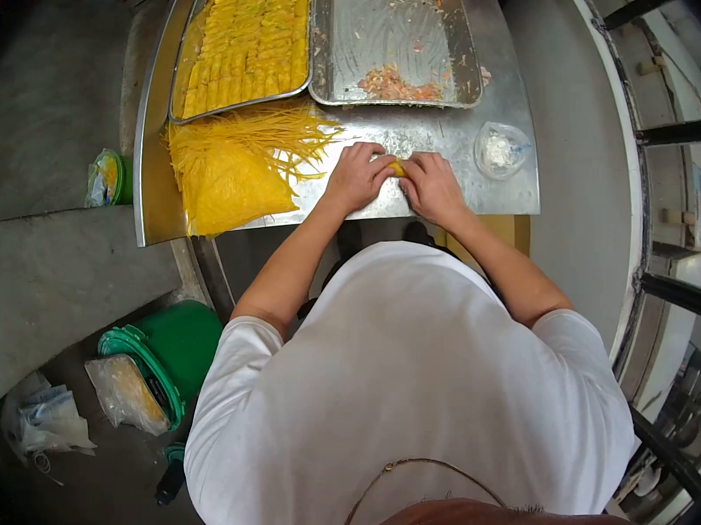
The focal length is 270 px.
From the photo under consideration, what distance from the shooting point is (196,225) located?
1.784 feet

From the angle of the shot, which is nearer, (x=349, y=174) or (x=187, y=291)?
(x=349, y=174)

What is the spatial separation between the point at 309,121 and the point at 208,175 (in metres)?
0.24

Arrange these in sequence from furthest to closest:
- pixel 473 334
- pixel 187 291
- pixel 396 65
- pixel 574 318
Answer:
1. pixel 187 291
2. pixel 396 65
3. pixel 574 318
4. pixel 473 334

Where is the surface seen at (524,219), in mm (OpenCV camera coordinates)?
(894, -220, 1169)

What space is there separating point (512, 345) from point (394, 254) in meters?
0.22

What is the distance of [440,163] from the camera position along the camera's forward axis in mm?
438

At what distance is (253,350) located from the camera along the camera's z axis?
0.933 feet

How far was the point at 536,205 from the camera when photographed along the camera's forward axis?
520 mm

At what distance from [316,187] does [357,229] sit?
2.799ft

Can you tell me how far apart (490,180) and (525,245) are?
3.038 feet

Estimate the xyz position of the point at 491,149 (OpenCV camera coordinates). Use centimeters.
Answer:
(29.5, -24.1, 47.8)

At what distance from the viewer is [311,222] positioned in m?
0.46

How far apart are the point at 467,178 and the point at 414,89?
8.64 inches

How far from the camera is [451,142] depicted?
0.50 metres

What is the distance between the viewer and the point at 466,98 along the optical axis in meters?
0.43

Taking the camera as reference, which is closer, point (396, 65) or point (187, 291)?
point (396, 65)

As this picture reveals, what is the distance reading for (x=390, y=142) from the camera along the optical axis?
1.655 feet

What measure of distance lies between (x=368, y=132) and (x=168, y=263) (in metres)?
1.12

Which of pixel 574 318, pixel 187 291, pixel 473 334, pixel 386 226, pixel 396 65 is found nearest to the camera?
pixel 473 334

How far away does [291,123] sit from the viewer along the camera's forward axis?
48.9 centimetres

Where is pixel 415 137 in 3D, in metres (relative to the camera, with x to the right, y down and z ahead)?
(0.131, -0.257, 0.500)

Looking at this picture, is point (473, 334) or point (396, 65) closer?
point (473, 334)
